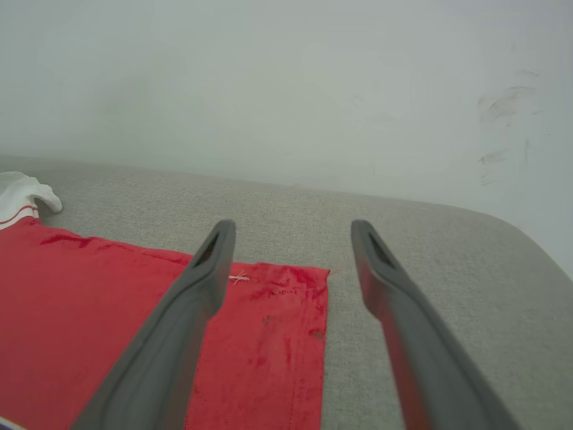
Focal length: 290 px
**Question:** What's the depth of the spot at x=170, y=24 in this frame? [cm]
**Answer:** ~46.8 centimetres.

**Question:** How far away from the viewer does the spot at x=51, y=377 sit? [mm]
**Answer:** ~172 millimetres.

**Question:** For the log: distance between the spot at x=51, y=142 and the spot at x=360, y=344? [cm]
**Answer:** ~73.1 centimetres.

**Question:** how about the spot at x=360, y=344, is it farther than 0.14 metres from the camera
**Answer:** Yes.

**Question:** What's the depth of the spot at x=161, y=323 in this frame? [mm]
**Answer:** ~69 millimetres.

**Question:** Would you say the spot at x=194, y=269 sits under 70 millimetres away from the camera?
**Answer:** No.

